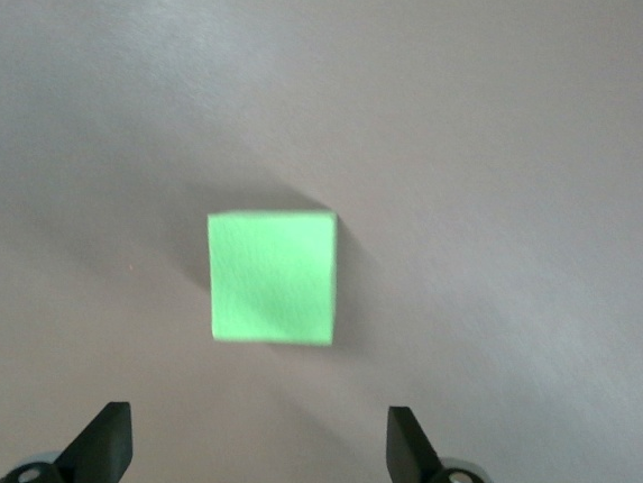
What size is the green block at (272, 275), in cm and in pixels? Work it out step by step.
Real span ≈ 6.2 cm
Edges: (272, 211), (272, 342)
Span in pixels = 342 − 211 = 131 px
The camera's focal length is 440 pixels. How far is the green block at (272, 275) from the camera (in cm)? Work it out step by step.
Depth = focal length × real span ÷ span in pixels = 440 × 6.2 ÷ 131 = 20.8 cm
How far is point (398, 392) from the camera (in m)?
0.27
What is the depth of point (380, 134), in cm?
24.9
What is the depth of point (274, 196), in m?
0.26
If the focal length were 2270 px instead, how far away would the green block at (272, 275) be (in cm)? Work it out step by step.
Depth = focal length × real span ÷ span in pixels = 2270 × 6.2 ÷ 131 = 107.4 cm
